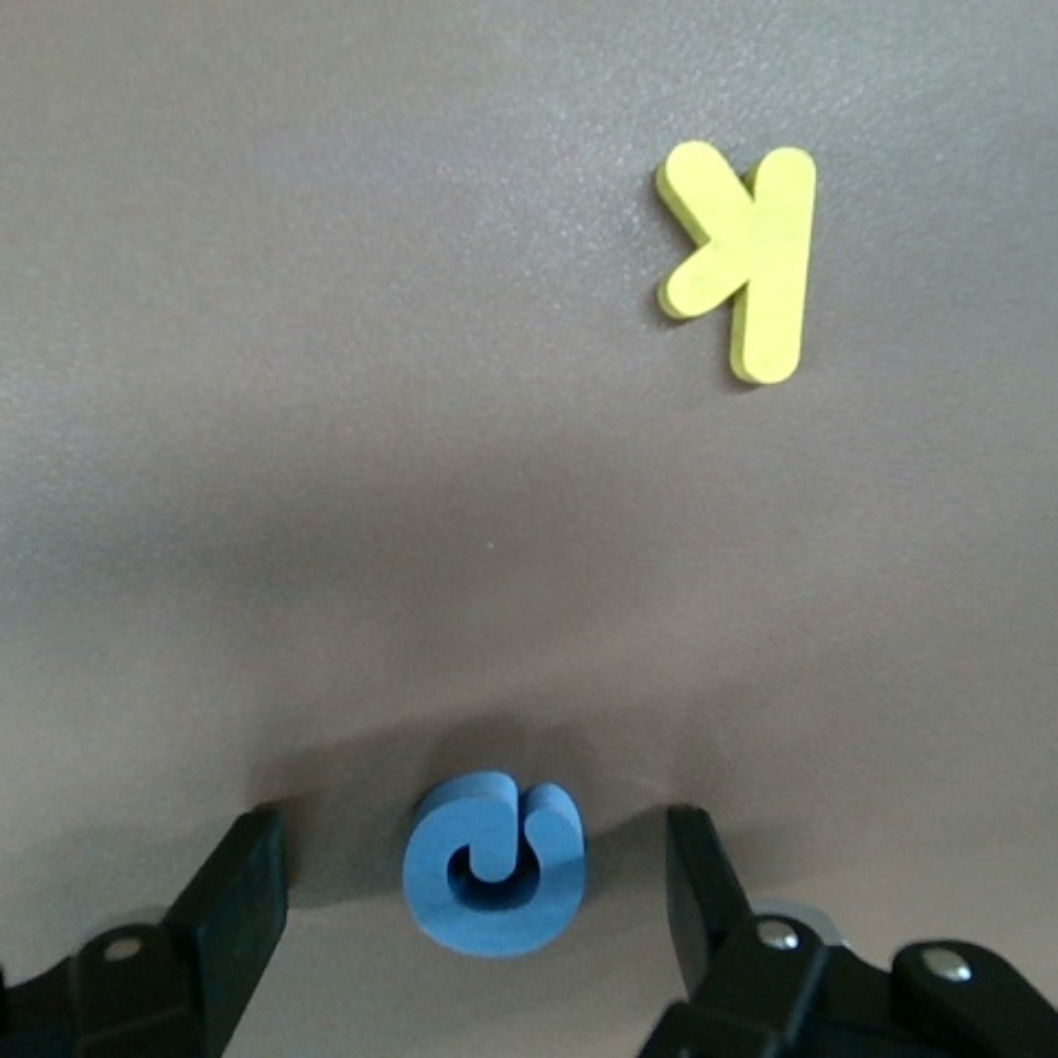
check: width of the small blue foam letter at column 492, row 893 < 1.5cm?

no

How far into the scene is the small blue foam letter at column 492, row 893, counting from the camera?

Looks like 0.148m.

